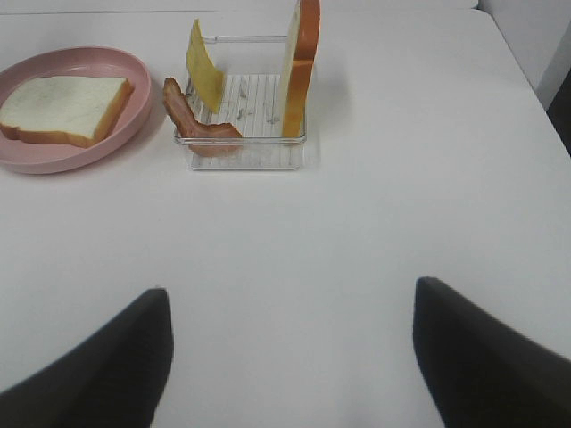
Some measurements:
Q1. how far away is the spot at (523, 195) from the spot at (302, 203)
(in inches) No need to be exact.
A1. 8 inches or so.

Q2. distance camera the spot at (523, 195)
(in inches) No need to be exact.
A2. Somewhere near 17 inches.

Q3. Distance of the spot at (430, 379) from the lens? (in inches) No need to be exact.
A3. About 4 inches.

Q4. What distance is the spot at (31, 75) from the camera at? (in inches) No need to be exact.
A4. I'd say 22 inches.

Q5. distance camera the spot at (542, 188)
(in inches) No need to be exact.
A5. Somewhere near 18 inches.

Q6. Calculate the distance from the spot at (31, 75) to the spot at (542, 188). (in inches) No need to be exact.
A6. 24 inches

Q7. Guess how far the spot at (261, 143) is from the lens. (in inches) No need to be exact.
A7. The depth is 17 inches.

